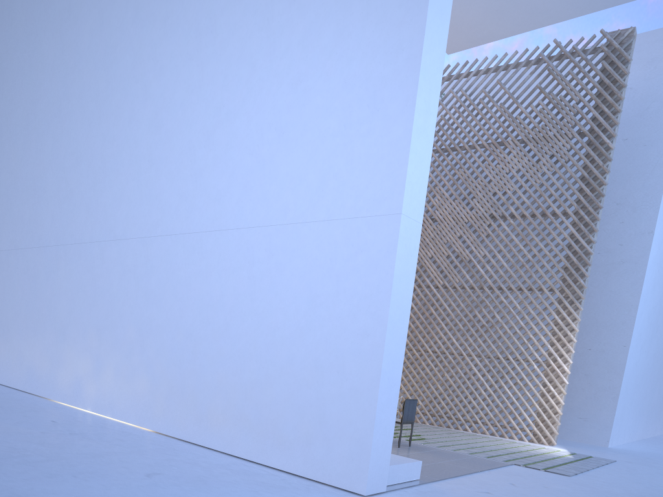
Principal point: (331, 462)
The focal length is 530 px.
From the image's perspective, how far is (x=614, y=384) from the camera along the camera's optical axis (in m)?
6.40

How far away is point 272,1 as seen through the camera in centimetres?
290

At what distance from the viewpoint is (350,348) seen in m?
2.75

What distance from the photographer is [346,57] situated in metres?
2.63

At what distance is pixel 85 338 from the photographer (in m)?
4.52

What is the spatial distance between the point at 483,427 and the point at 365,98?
4314 millimetres

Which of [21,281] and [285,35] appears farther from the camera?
[21,281]

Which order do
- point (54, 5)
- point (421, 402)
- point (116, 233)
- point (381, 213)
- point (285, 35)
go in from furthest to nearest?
1. point (421, 402)
2. point (54, 5)
3. point (116, 233)
4. point (285, 35)
5. point (381, 213)

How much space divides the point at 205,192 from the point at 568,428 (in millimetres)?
5259

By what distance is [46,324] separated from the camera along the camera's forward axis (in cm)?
496

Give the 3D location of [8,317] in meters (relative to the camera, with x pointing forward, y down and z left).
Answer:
(5.52, -1.51, 3.35)

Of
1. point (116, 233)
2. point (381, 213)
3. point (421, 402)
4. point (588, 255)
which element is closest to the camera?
point (381, 213)

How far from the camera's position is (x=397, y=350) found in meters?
2.71

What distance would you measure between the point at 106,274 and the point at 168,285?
858mm

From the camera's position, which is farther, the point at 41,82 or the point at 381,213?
the point at 41,82

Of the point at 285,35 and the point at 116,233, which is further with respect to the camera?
the point at 116,233

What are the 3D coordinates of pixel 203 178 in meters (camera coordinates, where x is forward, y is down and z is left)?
(3.39, -1.81, 0.81)

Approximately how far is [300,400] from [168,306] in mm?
1423

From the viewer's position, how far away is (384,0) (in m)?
2.48

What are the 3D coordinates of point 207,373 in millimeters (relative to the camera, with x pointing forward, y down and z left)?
(3514, -591, 818)

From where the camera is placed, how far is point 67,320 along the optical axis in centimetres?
470

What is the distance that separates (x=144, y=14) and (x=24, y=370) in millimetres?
3279

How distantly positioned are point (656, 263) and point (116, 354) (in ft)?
20.5
